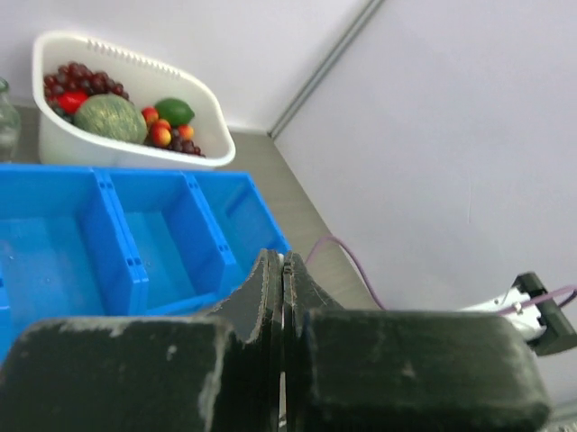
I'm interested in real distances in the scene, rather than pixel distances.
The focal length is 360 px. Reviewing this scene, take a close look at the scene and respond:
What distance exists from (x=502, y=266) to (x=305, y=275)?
0.825m

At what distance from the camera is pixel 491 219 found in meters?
0.790

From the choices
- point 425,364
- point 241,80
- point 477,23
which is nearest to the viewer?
point 425,364

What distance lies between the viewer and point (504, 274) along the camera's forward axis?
782 millimetres

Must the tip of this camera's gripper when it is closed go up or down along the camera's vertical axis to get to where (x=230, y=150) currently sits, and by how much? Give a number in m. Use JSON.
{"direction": "up", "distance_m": 0.153}

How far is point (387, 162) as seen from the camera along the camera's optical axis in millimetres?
942

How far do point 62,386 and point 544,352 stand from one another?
0.608 metres

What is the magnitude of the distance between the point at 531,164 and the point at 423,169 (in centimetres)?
22.8

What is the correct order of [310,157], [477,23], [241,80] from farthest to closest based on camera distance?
[310,157], [241,80], [477,23]

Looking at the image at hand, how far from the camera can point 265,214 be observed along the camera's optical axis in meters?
0.716

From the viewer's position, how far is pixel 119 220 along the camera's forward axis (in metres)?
0.502

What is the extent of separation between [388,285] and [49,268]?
774 mm

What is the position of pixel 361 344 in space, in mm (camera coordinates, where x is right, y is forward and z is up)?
(7, 33, -12)

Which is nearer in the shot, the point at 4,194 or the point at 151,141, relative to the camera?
the point at 4,194

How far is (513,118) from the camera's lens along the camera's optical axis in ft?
2.461

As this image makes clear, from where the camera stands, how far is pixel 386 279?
96.4 cm

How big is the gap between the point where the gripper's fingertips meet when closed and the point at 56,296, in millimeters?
483

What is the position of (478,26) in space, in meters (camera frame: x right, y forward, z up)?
(0.421, 0.780, 0.427)

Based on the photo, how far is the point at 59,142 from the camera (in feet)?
1.755

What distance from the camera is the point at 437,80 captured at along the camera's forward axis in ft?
2.769

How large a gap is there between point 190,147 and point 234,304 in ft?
2.302

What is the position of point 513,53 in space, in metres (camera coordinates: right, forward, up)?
(0.475, 0.741, 0.349)

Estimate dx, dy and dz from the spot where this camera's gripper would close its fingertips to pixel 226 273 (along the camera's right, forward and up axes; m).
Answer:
(-0.099, 0.430, -0.072)

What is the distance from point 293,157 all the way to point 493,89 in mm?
583

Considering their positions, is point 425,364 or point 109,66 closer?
point 425,364

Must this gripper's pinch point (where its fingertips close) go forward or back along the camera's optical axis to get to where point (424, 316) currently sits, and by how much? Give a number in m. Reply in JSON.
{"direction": "back", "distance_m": 0.115}

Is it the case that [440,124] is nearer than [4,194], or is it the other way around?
[4,194]
